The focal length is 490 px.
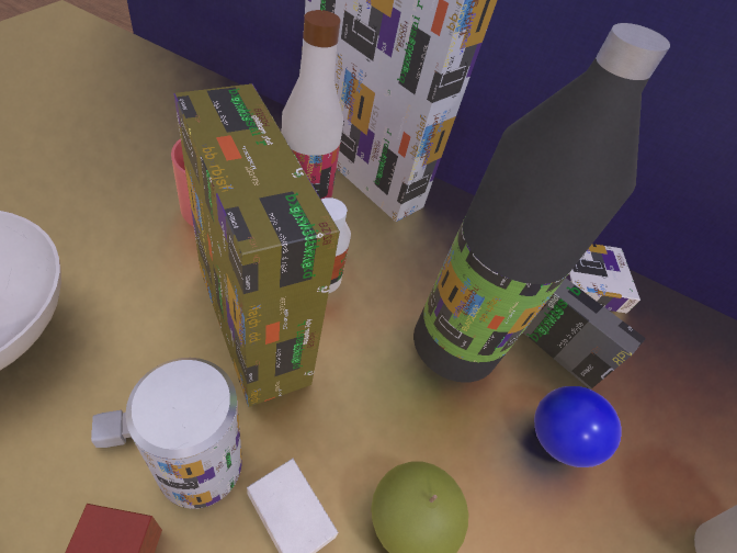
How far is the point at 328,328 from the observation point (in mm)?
487

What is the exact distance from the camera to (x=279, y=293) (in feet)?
1.018

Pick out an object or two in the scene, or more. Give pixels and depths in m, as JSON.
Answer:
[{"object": "plug", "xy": [110, 429], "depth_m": 0.370}, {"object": "ball", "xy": [577, 426], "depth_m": 0.402}, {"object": "box", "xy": [582, 335], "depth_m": 0.472}]

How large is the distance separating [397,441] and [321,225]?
22.9 centimetres

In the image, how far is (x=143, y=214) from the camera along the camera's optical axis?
53.8 centimetres

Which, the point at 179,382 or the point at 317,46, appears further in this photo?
the point at 317,46

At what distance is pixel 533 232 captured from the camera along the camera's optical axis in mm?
322

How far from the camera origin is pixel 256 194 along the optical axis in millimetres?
296

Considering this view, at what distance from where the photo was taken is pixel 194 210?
0.414 meters

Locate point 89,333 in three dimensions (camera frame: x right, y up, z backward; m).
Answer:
(-0.260, -0.052, -0.437)

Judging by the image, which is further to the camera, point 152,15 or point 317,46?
point 152,15

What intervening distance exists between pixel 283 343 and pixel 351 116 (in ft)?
1.055

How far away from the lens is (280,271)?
293 mm

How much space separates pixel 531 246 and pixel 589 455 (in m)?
0.190

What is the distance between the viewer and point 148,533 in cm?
31.7

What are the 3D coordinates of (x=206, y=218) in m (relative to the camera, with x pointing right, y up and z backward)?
(-0.122, 0.043, -0.358)

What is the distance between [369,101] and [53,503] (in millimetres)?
473
